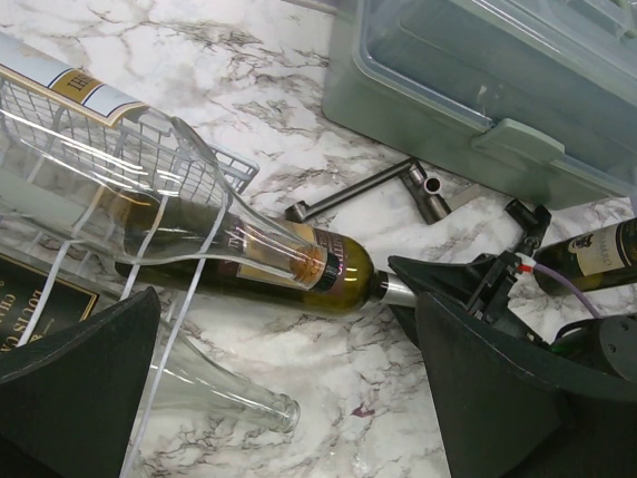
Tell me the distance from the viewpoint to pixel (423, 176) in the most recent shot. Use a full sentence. By my estimate, pixel (423, 176) in the most recent shot is 53.4 cm from the camera.
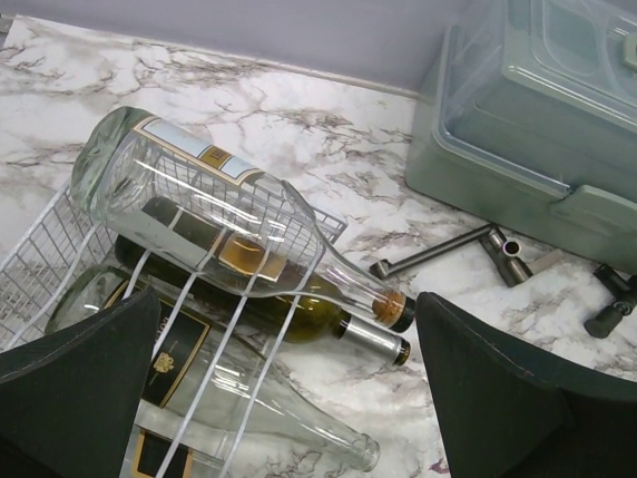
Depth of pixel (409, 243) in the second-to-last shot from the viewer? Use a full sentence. Looking through the camera, pixel (409, 243) in the second-to-last shot is about 52.8 cm away.
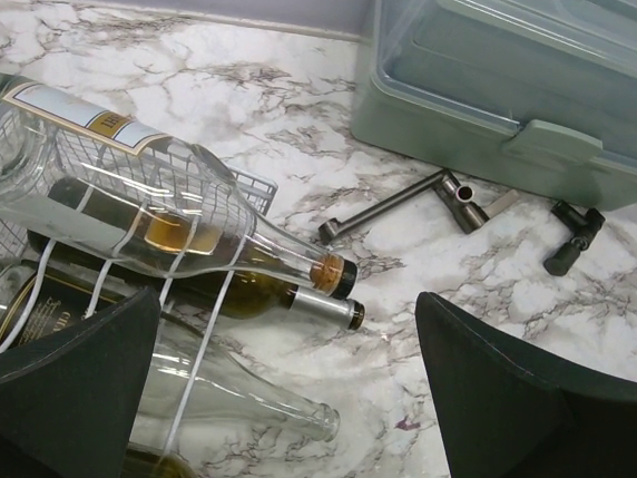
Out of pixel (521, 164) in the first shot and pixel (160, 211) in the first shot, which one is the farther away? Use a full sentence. Looking at pixel (521, 164) in the first shot and pixel (160, 211) in the first shot, the one further back is pixel (521, 164) in the first shot.
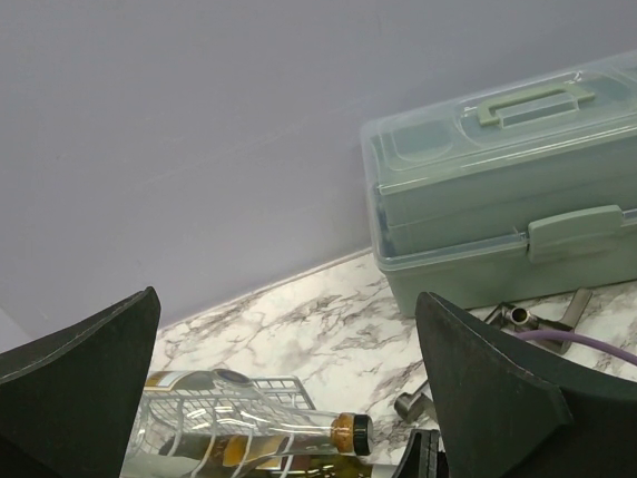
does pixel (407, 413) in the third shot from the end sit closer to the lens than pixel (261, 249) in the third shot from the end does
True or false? false
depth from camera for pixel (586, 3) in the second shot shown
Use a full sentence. Pixel (586, 3) in the second shot shown sits 48.7 cm from the camera.
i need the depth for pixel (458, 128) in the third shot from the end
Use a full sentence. Looking through the camera, pixel (458, 128) in the third shot from the end is about 47.3 cm away.
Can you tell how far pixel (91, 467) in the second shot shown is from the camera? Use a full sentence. The distance between the camera and pixel (91, 467) in the second shot shown comes out to 10.0 cm.
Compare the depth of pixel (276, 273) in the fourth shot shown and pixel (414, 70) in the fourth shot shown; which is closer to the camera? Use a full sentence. Looking at pixel (276, 273) in the fourth shot shown and pixel (414, 70) in the fourth shot shown, what sits nearer the lens is pixel (414, 70) in the fourth shot shown.
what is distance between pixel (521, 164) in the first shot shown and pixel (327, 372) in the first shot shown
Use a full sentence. From pixel (521, 164) in the first shot shown to pixel (327, 372) in the first shot shown it is 33.3 cm.
